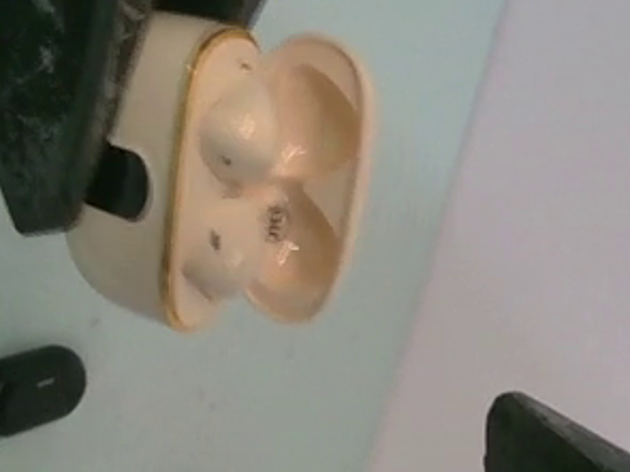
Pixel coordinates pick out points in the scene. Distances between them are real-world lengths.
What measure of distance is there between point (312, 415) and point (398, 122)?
239mm

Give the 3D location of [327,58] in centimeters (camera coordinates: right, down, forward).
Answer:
(0.2, -3.0, 15.9)

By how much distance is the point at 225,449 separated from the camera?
0.62m

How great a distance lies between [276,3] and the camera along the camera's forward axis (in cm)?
57.8

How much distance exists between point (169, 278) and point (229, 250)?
11 millimetres

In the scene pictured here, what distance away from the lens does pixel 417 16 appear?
734 mm

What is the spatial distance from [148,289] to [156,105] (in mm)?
32

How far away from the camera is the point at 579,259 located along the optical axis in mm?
774

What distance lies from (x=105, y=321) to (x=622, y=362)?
0.43 m

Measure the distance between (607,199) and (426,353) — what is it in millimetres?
196

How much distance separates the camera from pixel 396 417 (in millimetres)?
810

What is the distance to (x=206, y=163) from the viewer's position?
0.15 meters

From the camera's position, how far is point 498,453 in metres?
0.14

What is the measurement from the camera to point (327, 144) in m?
0.16

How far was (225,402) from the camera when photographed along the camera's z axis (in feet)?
1.99

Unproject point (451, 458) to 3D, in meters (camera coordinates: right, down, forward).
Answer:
(0.113, 0.187, 0.776)

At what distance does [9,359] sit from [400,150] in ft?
1.33

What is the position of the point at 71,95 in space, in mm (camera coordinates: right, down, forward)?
(-39, -22, 146)
